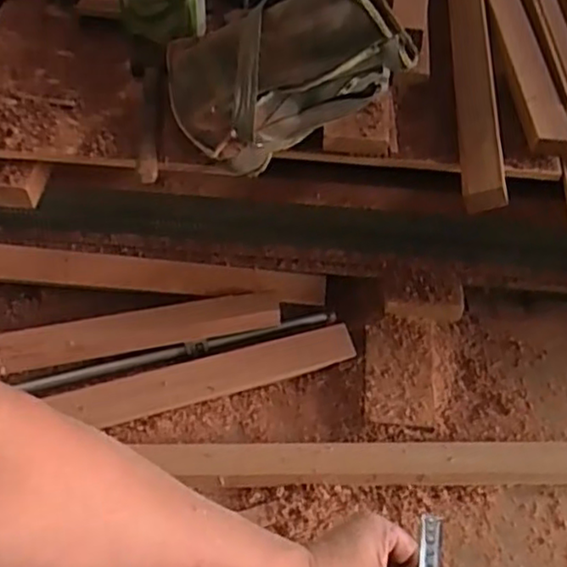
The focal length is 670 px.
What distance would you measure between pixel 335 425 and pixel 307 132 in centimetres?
64.1

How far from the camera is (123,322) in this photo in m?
1.539

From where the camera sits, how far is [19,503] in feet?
1.072

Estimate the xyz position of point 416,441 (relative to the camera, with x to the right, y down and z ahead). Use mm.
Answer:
(287, 342, 1416)

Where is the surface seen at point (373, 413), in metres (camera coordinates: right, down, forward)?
(0.199, 0.290, 1.463)

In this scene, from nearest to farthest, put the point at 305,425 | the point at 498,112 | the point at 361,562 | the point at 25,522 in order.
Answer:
the point at 25,522 → the point at 361,562 → the point at 498,112 → the point at 305,425

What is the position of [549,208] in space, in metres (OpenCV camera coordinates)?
(0.608, -0.172, 1.492)

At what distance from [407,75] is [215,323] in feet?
2.266

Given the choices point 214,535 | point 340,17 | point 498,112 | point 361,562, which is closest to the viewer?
point 214,535

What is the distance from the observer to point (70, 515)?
0.340 metres

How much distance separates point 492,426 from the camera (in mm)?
1481

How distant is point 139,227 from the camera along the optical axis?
1656 mm

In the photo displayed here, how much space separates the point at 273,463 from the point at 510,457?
1.640 feet

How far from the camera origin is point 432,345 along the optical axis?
5.152ft

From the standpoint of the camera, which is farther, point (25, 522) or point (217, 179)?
point (217, 179)

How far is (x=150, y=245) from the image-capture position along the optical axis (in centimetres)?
163.5

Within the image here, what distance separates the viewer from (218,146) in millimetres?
1216

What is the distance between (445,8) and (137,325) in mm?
1024

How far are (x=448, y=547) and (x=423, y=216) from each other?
0.714 metres

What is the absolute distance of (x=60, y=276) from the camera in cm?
158.4

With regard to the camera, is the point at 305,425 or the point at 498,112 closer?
the point at 498,112

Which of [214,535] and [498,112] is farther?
[498,112]

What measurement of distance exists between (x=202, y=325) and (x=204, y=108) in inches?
20.67
